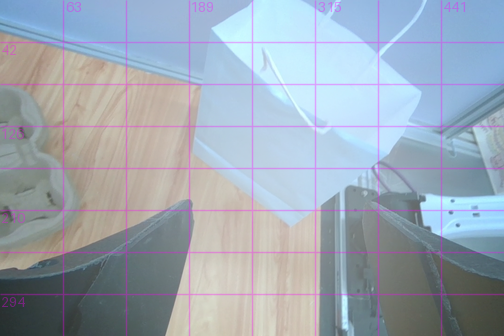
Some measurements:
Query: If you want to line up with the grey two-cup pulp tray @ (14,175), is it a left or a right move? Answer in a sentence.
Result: Relative to the gripper, the grey two-cup pulp tray @ (14,175) is on the left.
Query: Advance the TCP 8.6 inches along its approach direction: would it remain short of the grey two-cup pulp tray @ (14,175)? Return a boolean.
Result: False
